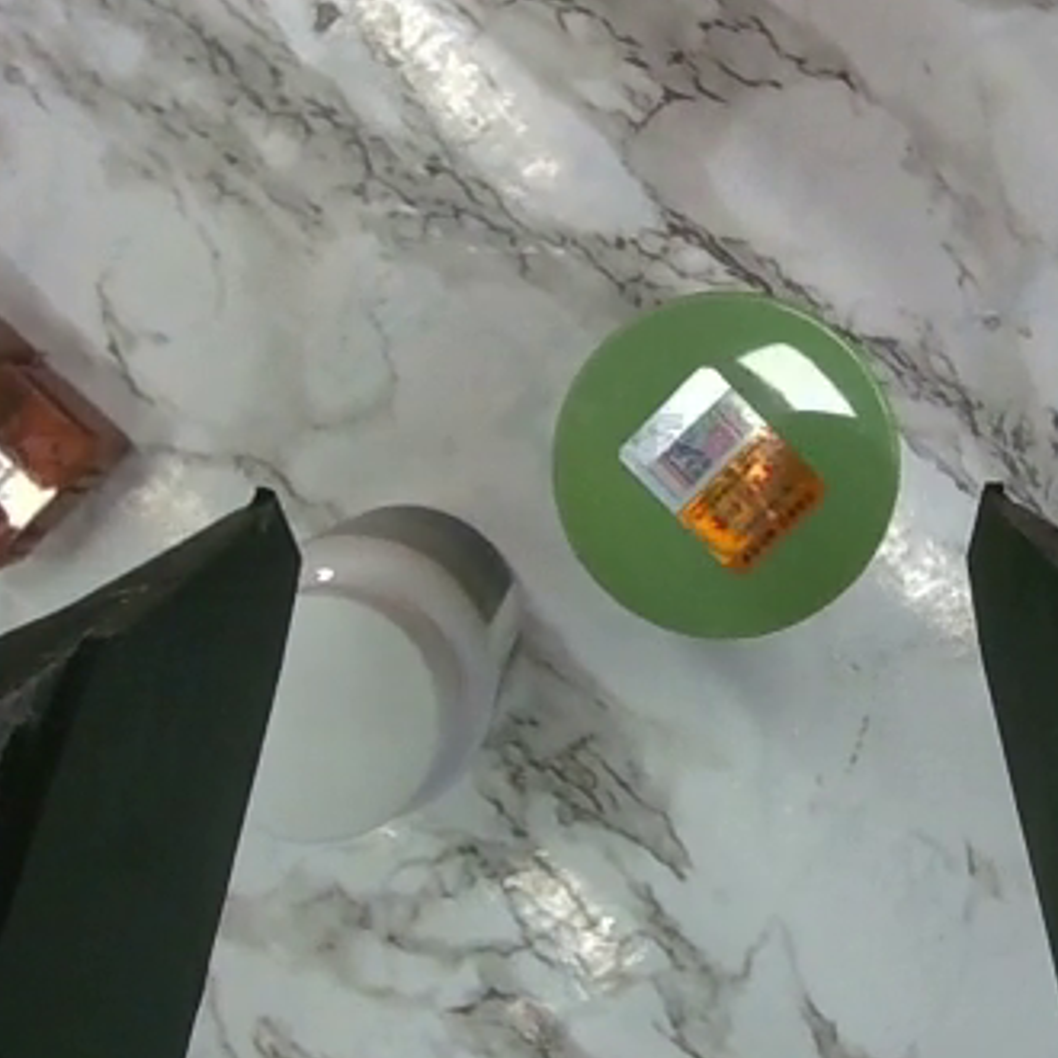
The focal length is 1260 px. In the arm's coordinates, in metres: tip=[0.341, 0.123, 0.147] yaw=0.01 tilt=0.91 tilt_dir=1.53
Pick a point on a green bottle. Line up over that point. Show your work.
Green bottle: pixel (726, 469)
Going straight down, the gripper lands at: (623, 517)
Error right in the picture: about 0.015 m
Error up in the picture: about 0.006 m
Picture right, in the arm's axes = (cos(yaw), sin(yaw)) = (cos(0.01), sin(0.01)) = (1.000, 0.010)
Picture up, in the arm's axes = (-sin(yaw), cos(yaw)) = (-0.010, 1.000)
Move = error right * picture right + error up * picture up = 0.015 * (1.000, 0.010) + 0.006 * (-0.010, 1.000) = (0.015, 0.006) m
Target = tip + move = (0.341, 0.123) + (0.015, 0.006) = (0.356, 0.129) m
Distance to move = sqrt(0.015^2 + 0.006^2) = 0.016 m
Lined up to begin with (within 0.02 m)? 0.016 < 0.02, so yes
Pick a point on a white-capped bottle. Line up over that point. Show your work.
White-capped bottle: pixel (389, 668)
Going straight down, the gripper lands at: (623, 517)
Error right in the picture: about -0.035 m
Error up in the picture: about -0.025 m
Picture right, in the arm's axes = (cos(yaw), sin(yaw)) = (cos(0.01), sin(0.01)) = (1.000, 0.010)
Picture up, in the arm's axes = (-sin(yaw), cos(yaw)) = (-0.010, 1.000)
Move = error right * picture right + error up * picture up = -0.035 * (1.000, 0.010) + (-0.025) * (-0.010, 1.000) = (-0.035, -0.025) m
Target = tip + move = (0.341, 0.123) + (-0.035, -0.025) = (0.306, 0.098) m
Distance to move = sqrt((-0.035)^2 + (-0.025)^2) = 0.043 m
Lined up to begin with (within 0.02 m)? 0.043 >= 0.02, so no
